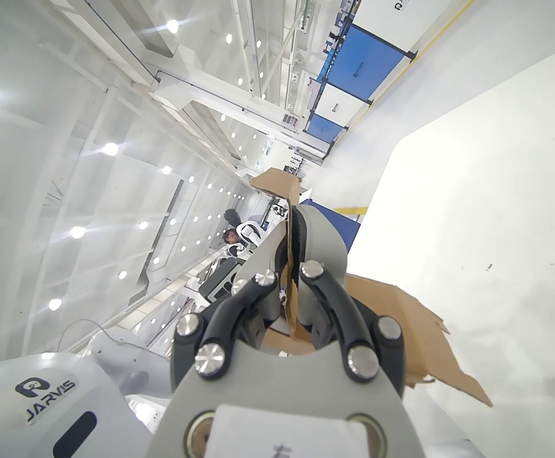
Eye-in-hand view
the spot at pixel column 192, row 142 z-depth = 18 feet.
true distance the wall at column 291, row 261 to the spot at pixel column 237, row 41 = 21 feet.
the spot at pixel column 237, row 41/the wall at column 291, row 261 farther from lens = The spot at pixel column 237, row 41.
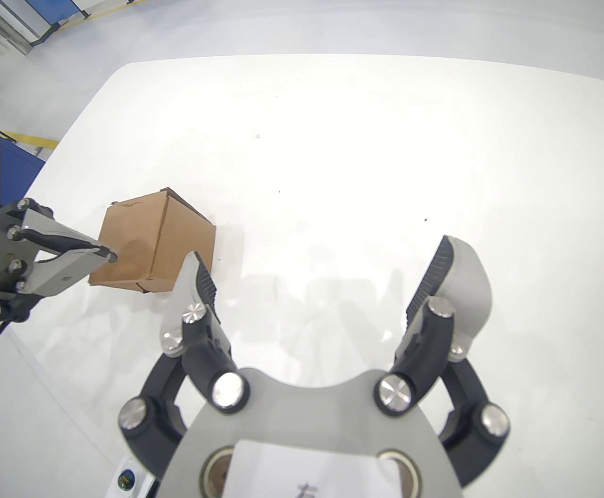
the white table at column 377, row 141 z-depth = 1 foot.
the spot at pixel column 185, row 303/the small brown carton at column 151, row 245 farther from lens = The small brown carton at column 151, row 245.
